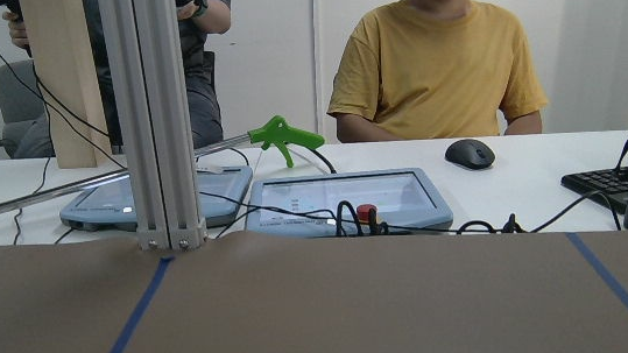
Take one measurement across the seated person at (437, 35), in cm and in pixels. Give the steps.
Physical span ≈ 48.1 cm
Edge pixels: (347, 40), (524, 32)
Span in pixels = √((524 − 347)² + (40 − 32)²) = 177 px
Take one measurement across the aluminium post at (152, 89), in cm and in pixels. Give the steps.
Physical span ≈ 6.3 cm
Edge pixels: (116, 95), (184, 85)
Span in pixels = √((184 − 116)² + (95 − 85)²) = 69 px
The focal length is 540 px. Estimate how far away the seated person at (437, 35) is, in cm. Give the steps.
Distance from the camera = focal length × physical span / span in pixels = 540 × 48.1 / 177 = 146.7 cm
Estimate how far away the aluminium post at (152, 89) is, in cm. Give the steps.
Distance from the camera = focal length × physical span / span in pixels = 540 × 6.3 / 69 = 49.3 cm
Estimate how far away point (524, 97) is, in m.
1.487
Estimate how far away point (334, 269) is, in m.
0.506
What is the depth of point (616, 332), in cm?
39.2
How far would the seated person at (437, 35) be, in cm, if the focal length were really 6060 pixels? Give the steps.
Distance from the camera = focal length × physical span / span in pixels = 6060 × 48.1 / 177 = 1646.8 cm
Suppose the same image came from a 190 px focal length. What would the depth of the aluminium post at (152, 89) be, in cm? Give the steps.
Distance from the camera = focal length × physical span / span in pixels = 190 × 6.3 / 69 = 17.3 cm
